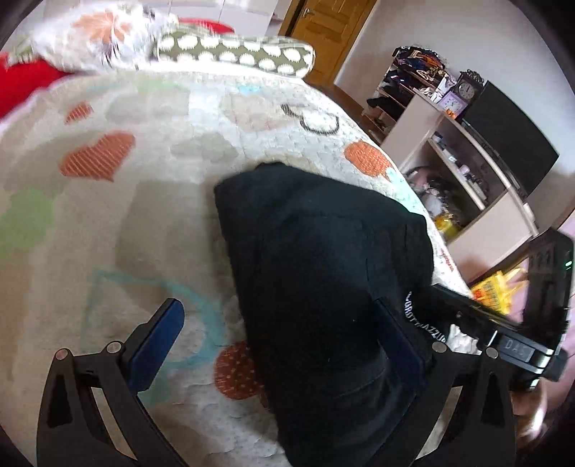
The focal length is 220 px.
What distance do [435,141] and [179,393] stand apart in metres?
1.608

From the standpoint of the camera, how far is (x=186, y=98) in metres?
0.263

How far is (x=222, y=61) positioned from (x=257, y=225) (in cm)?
50.2

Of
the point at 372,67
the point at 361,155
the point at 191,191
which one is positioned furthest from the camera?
the point at 372,67

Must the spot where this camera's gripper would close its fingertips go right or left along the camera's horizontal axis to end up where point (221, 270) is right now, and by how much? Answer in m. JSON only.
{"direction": "left", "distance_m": 0.037}

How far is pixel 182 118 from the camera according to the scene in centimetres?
23.7

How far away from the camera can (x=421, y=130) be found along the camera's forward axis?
1.119 metres

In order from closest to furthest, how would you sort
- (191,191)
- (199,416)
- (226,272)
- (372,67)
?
(199,416), (226,272), (191,191), (372,67)

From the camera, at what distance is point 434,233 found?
286 mm

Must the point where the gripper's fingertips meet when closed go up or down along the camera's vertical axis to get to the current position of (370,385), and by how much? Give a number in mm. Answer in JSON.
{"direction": "down", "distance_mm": 37}

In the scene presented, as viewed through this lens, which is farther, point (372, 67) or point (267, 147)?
point (372, 67)

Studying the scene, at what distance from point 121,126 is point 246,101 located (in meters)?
0.195

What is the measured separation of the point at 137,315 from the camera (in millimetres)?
110

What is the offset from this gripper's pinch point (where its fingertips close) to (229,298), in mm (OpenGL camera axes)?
(-30, -7, -7)

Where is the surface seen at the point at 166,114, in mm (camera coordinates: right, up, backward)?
(-144, 158, -233)

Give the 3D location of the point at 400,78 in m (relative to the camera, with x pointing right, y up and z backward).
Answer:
(1.110, 1.394, -1.368)

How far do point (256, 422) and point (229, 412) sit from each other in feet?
0.058

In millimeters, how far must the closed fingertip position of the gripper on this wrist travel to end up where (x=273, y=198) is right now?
56

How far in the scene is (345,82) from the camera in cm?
231.6

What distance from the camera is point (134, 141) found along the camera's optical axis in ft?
0.630

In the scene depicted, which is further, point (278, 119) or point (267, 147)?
point (278, 119)

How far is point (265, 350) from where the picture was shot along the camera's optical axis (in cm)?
10.2

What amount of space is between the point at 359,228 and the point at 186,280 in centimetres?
11.5

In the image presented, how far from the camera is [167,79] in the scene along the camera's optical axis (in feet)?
0.994

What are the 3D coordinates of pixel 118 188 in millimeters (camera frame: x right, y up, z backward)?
(-137, 41, -155)

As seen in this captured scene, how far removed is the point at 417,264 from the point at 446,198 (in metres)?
1.444

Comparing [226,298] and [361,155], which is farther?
[361,155]
